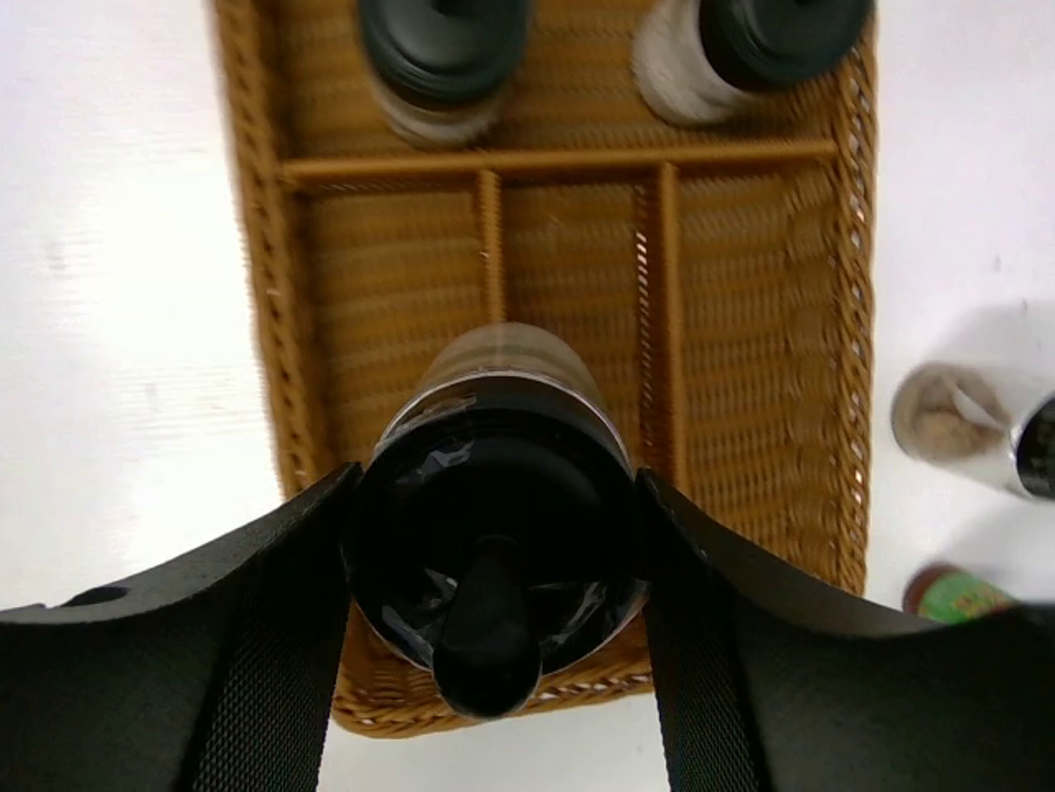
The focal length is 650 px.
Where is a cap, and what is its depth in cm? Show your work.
Location: (437, 50)
Endpoints: (368, 52), (521, 52)
Apparent span = 521 - 368 = 153 px
True span ≈ 5.2 cm
Distance from the camera = focal length · true span / apparent span = 650 · 5.2 / 153 = 22.1 cm
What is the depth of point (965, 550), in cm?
43.0
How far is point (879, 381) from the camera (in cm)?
39.6
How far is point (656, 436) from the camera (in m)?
0.348
